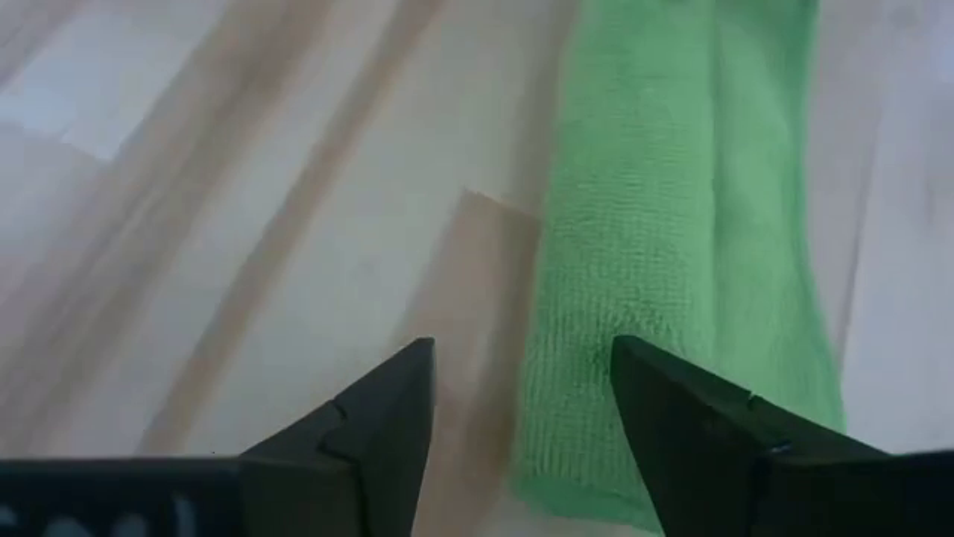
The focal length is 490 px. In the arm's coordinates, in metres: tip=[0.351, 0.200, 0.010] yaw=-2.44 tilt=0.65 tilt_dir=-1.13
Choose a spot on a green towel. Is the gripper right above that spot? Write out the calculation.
Green towel: pixel (674, 261)
Going straight down, the gripper lands at: (500, 362)
Error right in the picture ≈ 0.037 m
Error up in the picture ≈ 0.022 m
Picture right, in the arm's axes = (cos(yaw), sin(yaw)) = (cos(-2.44), sin(-2.44)) = (-0.764, -0.645)
Picture up, in the arm's axes = (-sin(yaw), cos(yaw)) = (0.645, -0.764)
Move = error right · picture right + error up · picture up = 0.037 · (-0.764, -0.645) + 0.022 · (0.645, -0.764) = (-0.014, -0.041) m
Target = tip + move = (0.351, 0.200) + (-0.014, -0.041) = (0.337, 0.159) m
Distance to move = √((-0.014)² + (-0.041)²) = 0.043 m
Lined up (within 0.02 m)? 0.043 ≥ 0.02, so no
